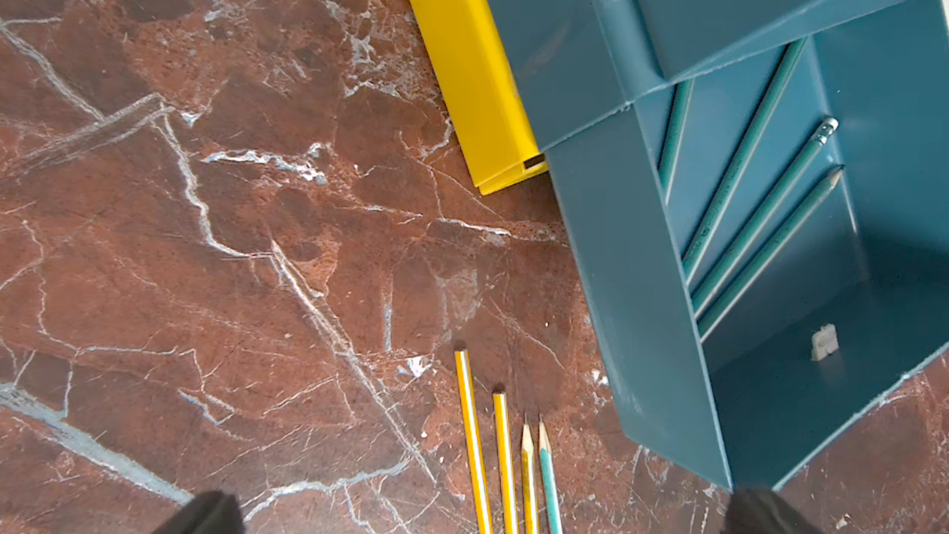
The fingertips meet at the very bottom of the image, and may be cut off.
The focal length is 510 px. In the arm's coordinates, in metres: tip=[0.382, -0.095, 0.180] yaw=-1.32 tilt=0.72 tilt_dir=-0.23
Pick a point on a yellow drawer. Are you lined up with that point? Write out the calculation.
Yellow drawer: at (444, 16)
Spot straight below the gripper: (354, 390)
Gap right in the picture ≈ 0.028 m
Gap up in the picture ≈ 0.163 m
Picture right, in the arm's axes = (cos(yaw), sin(yaw)) = (cos(-1.32), sin(-1.32)) = (0.248, -0.969)
Picture up, in the arm's axes = (-sin(yaw), cos(yaw)) = (0.969, 0.248)
Move = gap right × picture right + gap up × picture up = 0.028 × (0.248, -0.969) + 0.163 × (0.969, 0.248) = (0.165, 0.013) m
Goal = tip + move = (0.382, -0.095) + (0.165, 0.013) = (0.547, -0.082) m
Length of the move = √(0.165² + 0.013²) = 0.166 m
Lined up (within 0.02 m)? 0.166 ≥ 0.02, so no
